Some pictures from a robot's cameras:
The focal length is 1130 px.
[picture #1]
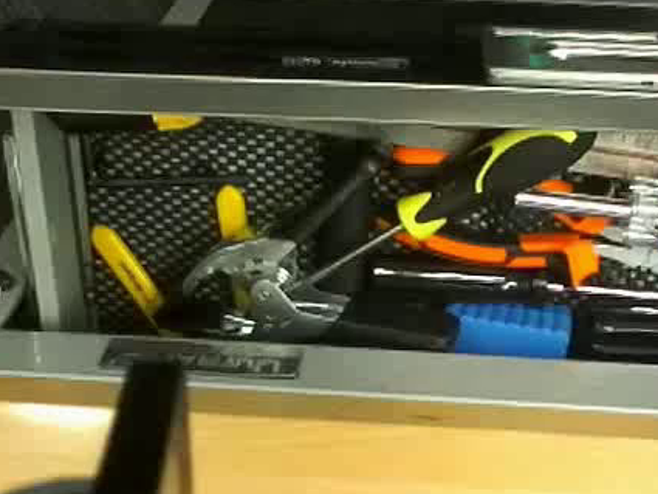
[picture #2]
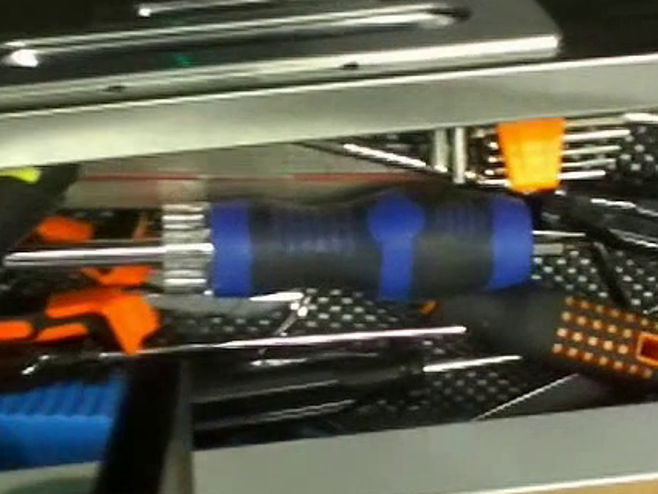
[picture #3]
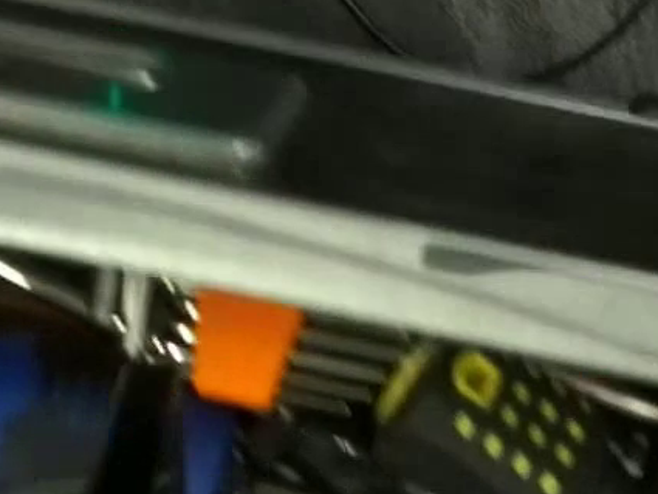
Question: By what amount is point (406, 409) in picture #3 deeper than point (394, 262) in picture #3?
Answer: Something like 46 mm.

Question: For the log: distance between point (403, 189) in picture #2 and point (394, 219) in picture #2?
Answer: They're about 13 mm apart.

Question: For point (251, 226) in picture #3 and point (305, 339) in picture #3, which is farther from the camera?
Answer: Point (305, 339) in picture #3 is further.

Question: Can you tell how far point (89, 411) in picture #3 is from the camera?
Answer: It's about 230 mm away.

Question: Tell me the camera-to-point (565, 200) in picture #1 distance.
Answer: Close to 530 mm.

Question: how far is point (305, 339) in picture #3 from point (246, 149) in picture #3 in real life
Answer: Approximately 52 mm.

